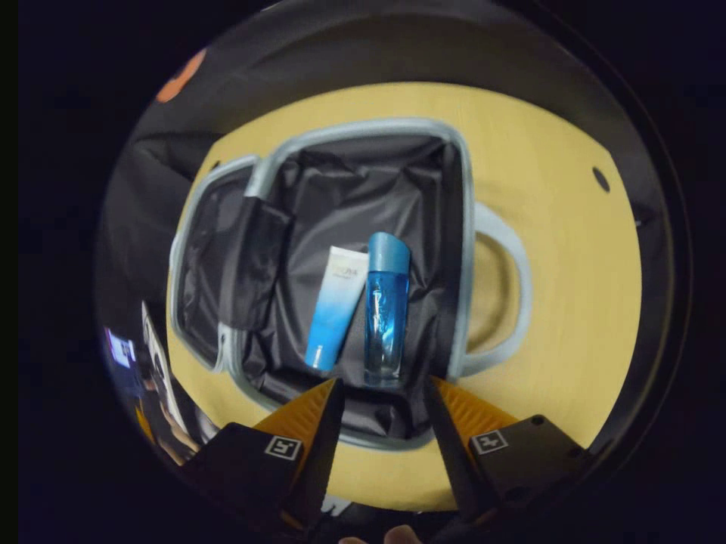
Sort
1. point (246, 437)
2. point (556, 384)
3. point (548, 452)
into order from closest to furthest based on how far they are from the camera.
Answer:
point (548, 452), point (246, 437), point (556, 384)

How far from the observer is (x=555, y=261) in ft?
0.725

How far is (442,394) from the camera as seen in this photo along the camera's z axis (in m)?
0.108

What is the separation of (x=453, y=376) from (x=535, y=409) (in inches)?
7.08

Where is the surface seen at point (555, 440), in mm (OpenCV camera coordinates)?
(67, 65, 46)

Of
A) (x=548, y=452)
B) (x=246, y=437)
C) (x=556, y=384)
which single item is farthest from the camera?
(x=556, y=384)

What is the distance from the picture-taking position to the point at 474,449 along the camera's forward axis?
2.21 inches

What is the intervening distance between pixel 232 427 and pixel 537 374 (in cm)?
28.4

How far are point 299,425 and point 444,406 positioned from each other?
0.222 ft

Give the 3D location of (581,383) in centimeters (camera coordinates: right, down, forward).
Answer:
(25.7, 14.2, 17.7)

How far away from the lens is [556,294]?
0.214 m

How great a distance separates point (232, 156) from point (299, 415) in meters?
0.586

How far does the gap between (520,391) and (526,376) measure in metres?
0.020

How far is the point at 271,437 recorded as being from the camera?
0.067 metres

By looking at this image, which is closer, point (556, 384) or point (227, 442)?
point (227, 442)

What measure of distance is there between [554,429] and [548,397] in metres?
0.217

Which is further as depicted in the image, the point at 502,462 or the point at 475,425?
the point at 475,425

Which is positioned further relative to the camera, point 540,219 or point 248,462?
point 540,219

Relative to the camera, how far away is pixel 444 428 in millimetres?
85

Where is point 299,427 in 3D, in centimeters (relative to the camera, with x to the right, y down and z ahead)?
(-2.8, 7.2, 8.2)

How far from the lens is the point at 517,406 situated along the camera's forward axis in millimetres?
196

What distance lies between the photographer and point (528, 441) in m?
0.051

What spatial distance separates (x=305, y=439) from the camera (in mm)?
73
